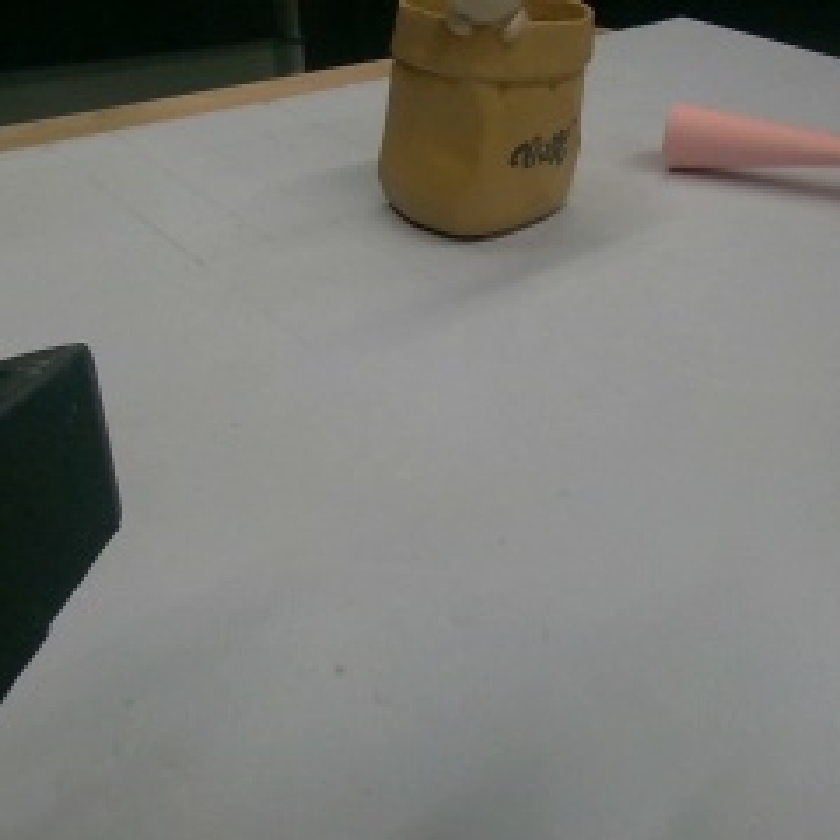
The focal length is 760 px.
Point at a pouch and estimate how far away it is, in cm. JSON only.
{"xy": [481, 148], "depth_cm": 27.9}
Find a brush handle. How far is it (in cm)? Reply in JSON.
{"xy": [712, 138], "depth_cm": 35.2}
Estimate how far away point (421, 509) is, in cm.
18.7
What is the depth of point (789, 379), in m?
0.238
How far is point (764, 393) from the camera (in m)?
0.232
